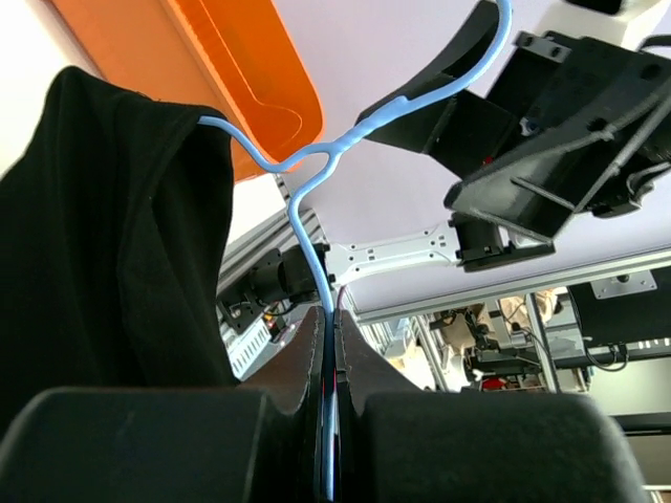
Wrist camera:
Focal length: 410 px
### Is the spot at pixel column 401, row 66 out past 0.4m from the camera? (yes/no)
Yes

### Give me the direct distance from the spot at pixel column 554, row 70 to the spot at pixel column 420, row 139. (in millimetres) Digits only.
89

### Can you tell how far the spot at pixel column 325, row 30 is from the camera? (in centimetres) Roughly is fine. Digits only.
78

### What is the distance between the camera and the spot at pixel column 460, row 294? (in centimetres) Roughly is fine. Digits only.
90

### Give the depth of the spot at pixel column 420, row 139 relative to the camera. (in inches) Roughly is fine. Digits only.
11

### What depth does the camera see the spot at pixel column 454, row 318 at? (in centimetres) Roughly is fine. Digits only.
143

